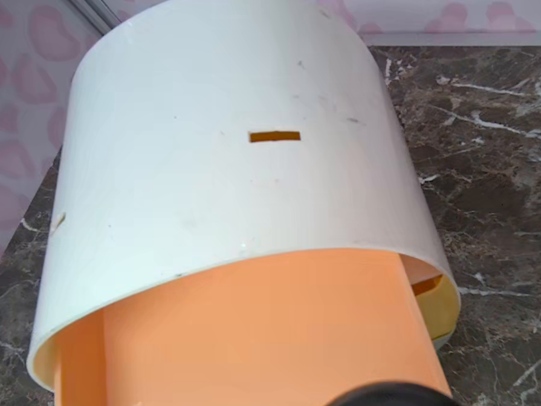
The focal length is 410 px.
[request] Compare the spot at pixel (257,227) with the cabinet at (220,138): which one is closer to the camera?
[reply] spot at pixel (257,227)
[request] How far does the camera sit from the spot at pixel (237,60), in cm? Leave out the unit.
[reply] 22.2
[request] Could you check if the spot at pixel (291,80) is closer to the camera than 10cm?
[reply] no
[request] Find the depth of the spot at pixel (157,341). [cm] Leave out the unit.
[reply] 25.0
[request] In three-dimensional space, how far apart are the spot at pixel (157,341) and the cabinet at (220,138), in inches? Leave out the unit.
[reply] 4.8
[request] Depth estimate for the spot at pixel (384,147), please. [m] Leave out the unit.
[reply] 0.212
